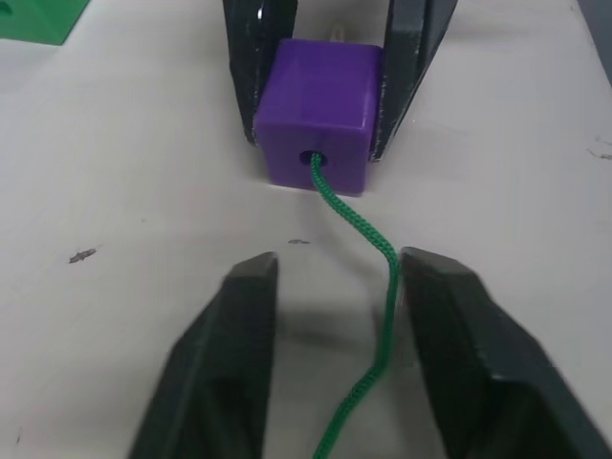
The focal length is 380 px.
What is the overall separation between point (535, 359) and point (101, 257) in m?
0.111

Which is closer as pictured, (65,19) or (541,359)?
(541,359)

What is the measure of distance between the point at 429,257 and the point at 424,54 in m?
0.048

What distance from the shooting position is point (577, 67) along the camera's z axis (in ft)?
0.427

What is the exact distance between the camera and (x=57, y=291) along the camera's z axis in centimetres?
10.8

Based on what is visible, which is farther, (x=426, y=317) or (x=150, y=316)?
(x=150, y=316)

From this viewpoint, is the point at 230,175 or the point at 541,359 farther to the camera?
the point at 230,175

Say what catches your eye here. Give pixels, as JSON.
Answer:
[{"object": "lace", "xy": [371, 233]}]

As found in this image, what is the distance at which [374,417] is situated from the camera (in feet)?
0.284

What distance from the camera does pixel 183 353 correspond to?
0.065 metres

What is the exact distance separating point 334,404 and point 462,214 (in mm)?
64

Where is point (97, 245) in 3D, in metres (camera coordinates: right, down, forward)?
(-0.063, 0.006, 0.113)

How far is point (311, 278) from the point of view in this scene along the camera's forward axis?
0.104 metres

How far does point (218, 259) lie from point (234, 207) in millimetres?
17

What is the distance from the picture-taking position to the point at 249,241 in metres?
0.111

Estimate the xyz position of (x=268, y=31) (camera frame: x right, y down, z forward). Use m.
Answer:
(-0.010, -0.050, 0.097)

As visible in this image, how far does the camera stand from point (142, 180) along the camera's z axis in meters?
0.121

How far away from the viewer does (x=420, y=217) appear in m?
0.111
